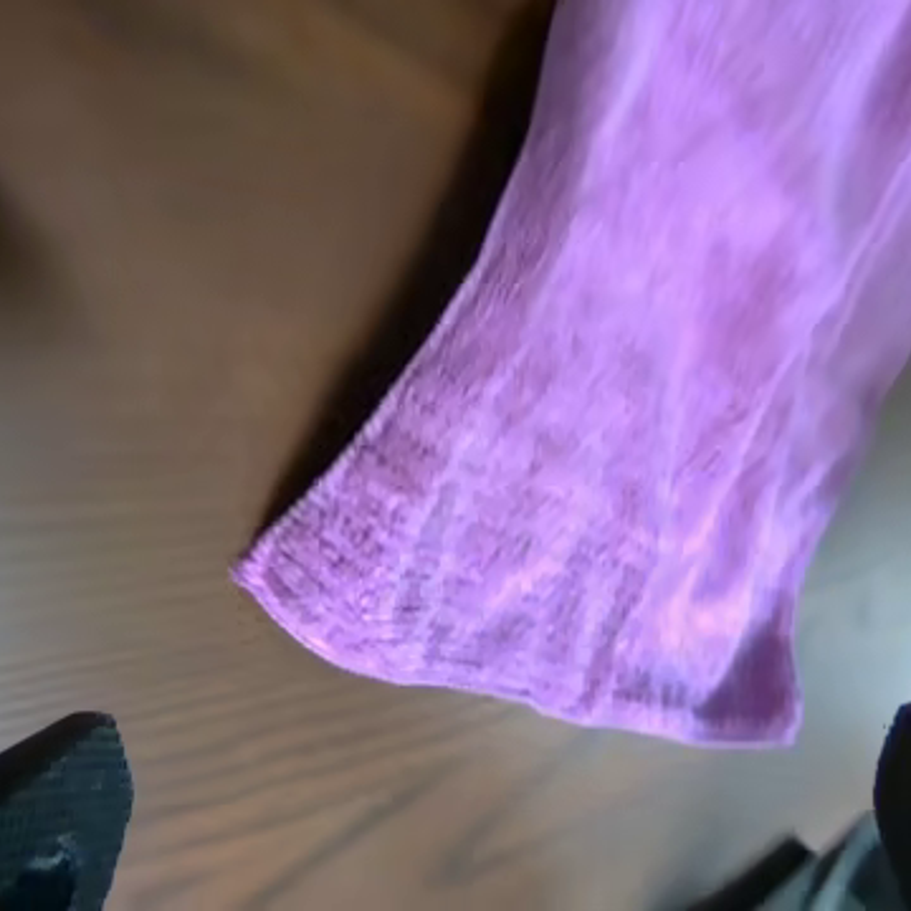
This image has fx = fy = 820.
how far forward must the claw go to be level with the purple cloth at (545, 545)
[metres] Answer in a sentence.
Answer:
Projected onto the approach axis, the distance from the fingertips to the purple cloth at (545, 545) comes to 0.135 metres.
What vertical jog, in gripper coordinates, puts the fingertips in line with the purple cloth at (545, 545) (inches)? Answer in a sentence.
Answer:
The up/down offset of the purple cloth at (545, 545) from the tool axis, in gripper coordinates, is 2.2 inches down.
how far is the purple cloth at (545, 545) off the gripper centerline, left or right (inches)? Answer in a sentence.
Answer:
The TCP must translate sideways to align with the purple cloth at (545, 545), by 0.7 inches right.
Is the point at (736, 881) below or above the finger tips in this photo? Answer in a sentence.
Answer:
In the photo, the point at (736, 881) is below the finger tips.
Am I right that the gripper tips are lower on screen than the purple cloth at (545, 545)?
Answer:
Yes.
